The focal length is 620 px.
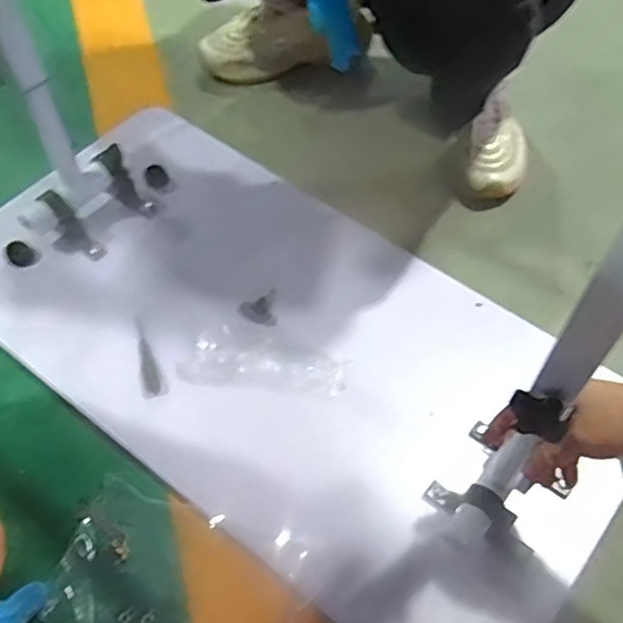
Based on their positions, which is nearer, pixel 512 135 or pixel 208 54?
pixel 512 135

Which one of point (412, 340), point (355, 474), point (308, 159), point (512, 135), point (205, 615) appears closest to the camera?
point (205, 615)

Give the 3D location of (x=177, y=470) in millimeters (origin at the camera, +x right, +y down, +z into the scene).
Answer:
(-131, 157, 593)

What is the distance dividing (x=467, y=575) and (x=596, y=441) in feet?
0.65

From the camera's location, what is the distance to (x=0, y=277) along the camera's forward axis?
72.7 centimetres

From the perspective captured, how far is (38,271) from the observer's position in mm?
734

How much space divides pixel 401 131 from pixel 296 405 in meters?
0.43

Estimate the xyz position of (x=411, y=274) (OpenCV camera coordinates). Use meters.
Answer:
(0.117, -0.041, 0.725)

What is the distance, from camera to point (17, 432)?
2.072ft

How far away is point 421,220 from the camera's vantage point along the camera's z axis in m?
0.82

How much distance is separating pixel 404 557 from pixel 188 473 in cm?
22.3

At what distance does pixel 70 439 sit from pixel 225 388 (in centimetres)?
16.5

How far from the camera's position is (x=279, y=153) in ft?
2.95

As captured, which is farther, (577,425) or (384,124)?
(384,124)

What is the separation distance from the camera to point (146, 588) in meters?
0.54

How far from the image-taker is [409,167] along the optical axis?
2.812 ft

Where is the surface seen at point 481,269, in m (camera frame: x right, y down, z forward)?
(0.207, -0.048, 0.755)

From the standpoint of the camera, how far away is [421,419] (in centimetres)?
62.3

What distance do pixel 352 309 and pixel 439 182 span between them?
23.9 cm

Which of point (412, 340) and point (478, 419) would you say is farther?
point (412, 340)

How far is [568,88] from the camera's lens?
992mm

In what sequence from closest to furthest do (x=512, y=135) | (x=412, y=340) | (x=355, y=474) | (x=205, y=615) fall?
1. (x=205, y=615)
2. (x=355, y=474)
3. (x=412, y=340)
4. (x=512, y=135)

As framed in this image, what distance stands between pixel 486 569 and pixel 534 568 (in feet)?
0.15
